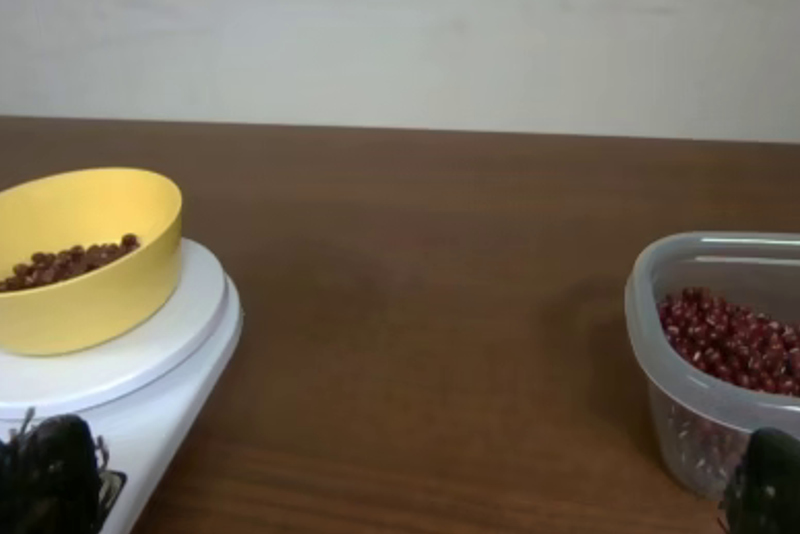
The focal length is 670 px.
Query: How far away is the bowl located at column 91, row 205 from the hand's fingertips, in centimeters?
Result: 34.4 centimeters.
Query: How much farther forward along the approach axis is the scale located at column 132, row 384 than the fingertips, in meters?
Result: 0.171 meters.
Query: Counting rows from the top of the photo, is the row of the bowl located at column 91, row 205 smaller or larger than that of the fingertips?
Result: Smaller.
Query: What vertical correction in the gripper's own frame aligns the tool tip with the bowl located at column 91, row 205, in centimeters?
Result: 8.4 centimeters down.
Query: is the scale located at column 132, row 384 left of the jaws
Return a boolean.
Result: True
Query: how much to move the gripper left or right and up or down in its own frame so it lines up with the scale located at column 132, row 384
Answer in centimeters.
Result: 13.4 centimeters left; 12.7 centimeters down.
